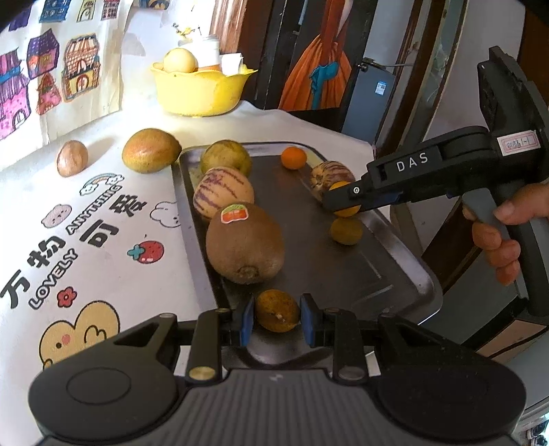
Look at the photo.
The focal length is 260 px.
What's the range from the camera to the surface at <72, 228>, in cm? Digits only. 18.3
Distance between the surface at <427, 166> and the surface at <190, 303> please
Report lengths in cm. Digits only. 17.2
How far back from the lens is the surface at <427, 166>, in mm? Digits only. 121
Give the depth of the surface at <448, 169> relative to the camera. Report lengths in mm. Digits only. 114
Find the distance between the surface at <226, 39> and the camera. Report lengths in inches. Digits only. 17.3
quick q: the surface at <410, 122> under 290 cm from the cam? yes
